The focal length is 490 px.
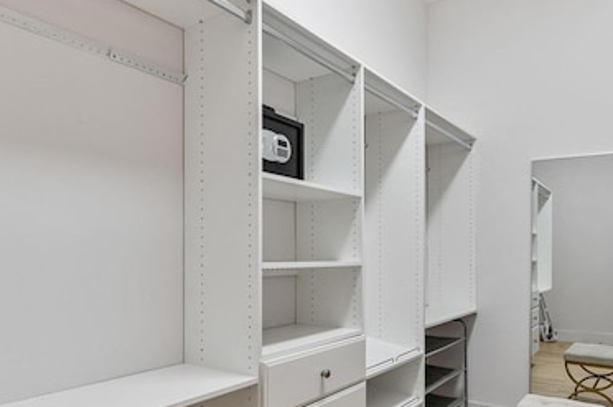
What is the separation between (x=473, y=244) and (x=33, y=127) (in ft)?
9.01

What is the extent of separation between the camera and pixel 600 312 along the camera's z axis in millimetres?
2847

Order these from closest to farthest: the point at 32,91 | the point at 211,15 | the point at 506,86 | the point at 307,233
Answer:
the point at 32,91 → the point at 211,15 → the point at 307,233 → the point at 506,86

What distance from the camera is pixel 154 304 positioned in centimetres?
171

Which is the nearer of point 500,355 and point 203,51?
point 203,51

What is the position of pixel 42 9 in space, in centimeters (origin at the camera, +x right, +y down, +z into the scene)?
(-75, -54, 151)

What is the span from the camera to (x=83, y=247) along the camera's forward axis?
154cm

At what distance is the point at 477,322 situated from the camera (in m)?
3.28

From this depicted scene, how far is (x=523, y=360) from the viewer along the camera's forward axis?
10.0 ft

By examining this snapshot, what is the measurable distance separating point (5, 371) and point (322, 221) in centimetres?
135

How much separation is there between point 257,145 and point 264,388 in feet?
2.59

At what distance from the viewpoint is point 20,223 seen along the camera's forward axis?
140cm

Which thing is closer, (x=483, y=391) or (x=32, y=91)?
(x=32, y=91)

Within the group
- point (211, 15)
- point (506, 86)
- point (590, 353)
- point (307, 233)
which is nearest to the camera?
point (211, 15)

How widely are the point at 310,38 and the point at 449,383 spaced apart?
8.20 feet

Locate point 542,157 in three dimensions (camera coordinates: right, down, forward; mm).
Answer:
(1561, -295, 3148)

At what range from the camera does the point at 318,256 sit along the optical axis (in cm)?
227

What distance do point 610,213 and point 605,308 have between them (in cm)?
59

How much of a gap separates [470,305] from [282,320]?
1.62m

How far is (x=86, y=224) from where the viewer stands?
156cm

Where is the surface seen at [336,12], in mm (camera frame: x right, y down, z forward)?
(180, -1044, 2819)

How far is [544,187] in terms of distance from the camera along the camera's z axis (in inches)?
123

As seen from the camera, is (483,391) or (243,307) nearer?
(243,307)
